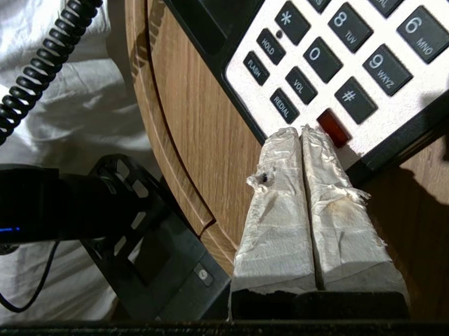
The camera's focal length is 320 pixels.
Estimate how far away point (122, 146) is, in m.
0.510
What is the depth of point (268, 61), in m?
0.136
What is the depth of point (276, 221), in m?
0.083
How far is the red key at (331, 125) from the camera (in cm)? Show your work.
True size ≈ 1.5 cm
Endpoints: (322, 113), (345, 144)
Size in pixels = sqrt((345 - 322)^2 + (144 - 113)^2) = 39 px
Distance from the camera = focal length * true size / size in pixels = 320 * 1.5 / 39 = 12.3 cm
